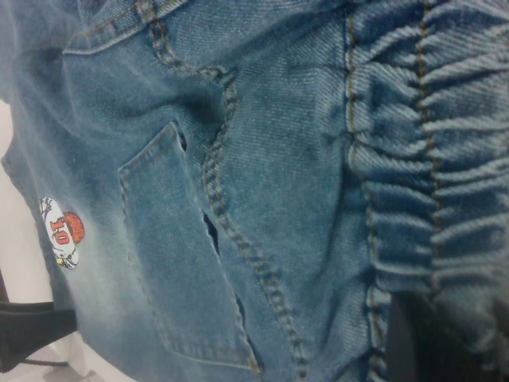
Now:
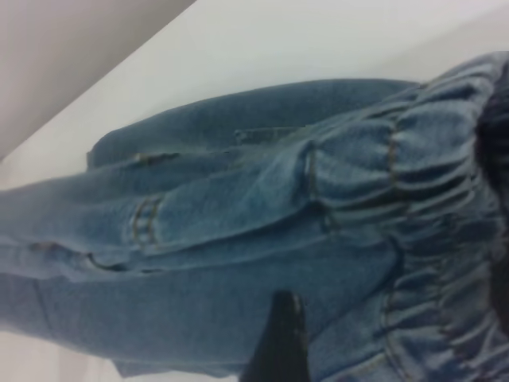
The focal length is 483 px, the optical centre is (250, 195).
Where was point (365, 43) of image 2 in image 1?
out of view
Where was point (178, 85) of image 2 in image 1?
out of view
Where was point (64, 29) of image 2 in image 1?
out of view
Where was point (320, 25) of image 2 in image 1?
out of view
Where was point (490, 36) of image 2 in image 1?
out of view
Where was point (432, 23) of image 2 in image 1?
out of view
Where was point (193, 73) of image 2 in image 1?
out of view
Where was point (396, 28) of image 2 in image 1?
out of view
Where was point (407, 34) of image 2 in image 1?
out of view
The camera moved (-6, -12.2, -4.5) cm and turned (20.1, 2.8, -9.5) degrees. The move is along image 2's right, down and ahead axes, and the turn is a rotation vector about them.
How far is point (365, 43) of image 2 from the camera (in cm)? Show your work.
In image 1: out of view, so can't triangulate
Depth: about 29.2 cm
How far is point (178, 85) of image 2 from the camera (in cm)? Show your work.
In image 1: out of view, so can't triangulate
Depth: about 46.1 cm
